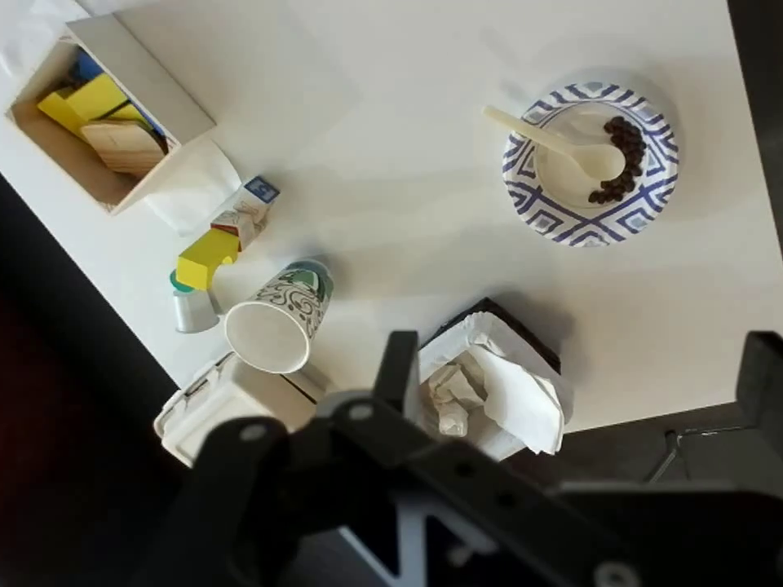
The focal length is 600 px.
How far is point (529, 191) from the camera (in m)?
0.56
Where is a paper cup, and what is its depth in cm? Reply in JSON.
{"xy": [273, 320], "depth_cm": 60.9}
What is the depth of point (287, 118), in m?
0.59
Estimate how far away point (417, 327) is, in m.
0.70
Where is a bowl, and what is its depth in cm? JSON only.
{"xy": [548, 184], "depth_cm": 57.4}
